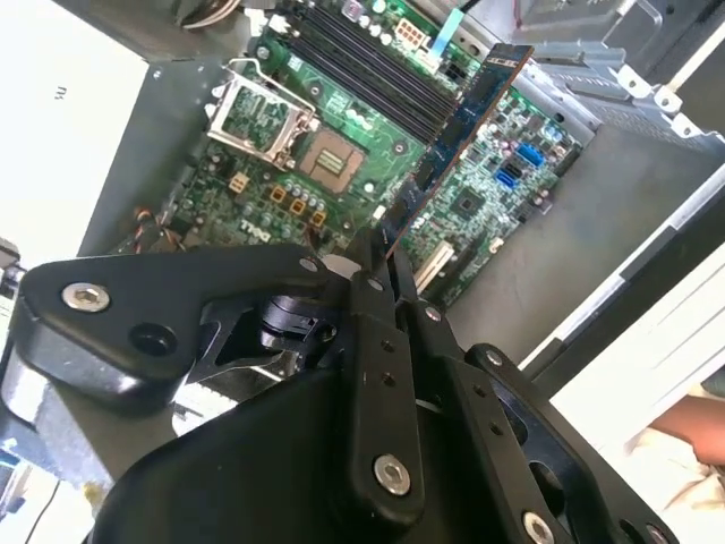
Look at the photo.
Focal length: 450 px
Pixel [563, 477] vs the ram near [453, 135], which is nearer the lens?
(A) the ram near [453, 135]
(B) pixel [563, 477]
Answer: B
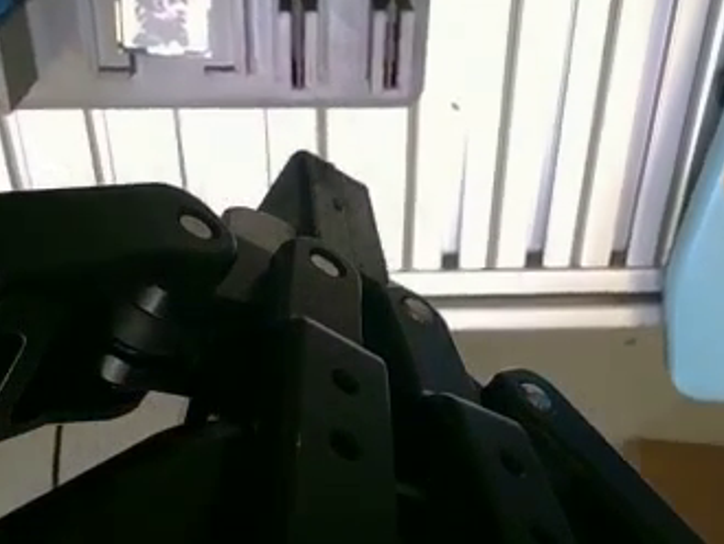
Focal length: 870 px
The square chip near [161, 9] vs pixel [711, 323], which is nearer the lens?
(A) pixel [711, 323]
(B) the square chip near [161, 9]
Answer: B
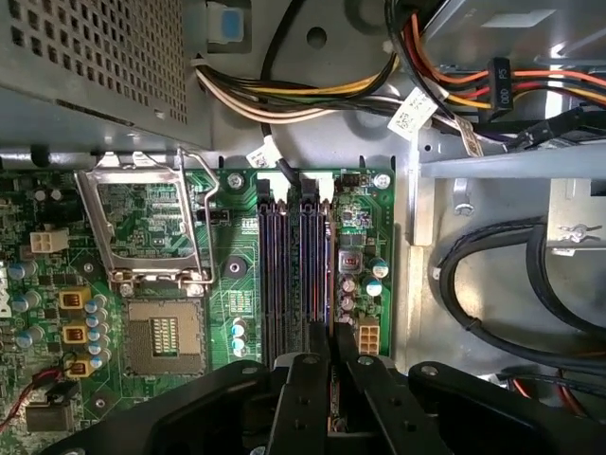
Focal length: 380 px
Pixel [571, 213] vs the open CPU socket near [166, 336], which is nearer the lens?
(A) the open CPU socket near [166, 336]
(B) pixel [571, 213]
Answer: B
